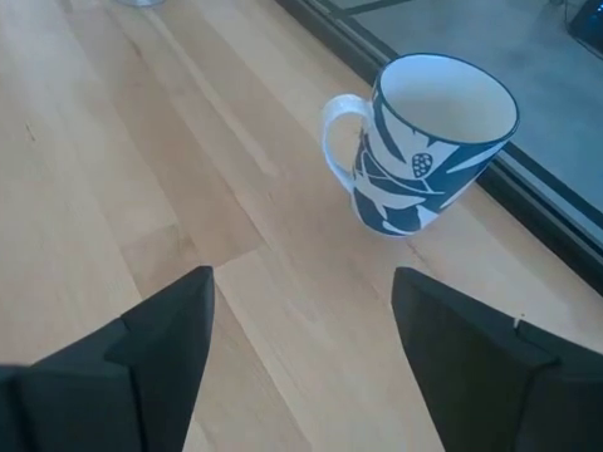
Q: which one is more distant the mug @ column 422, row 145 or the point at column 234, row 58
A: the point at column 234, row 58
Q: I'd like the distance from the camera to the point at column 295, row 79. No need to be exact.
A: about 42 cm
Q: What's the distance from my viewpoint to the point at column 20, row 136? No need to be exact.
A: about 32 cm
Q: What's the camera depth reading for the point at column 416, row 337? No need to be exact.
A: about 9 cm
Q: Range to the point at column 378, row 87? No need to be exact.
A: about 25 cm
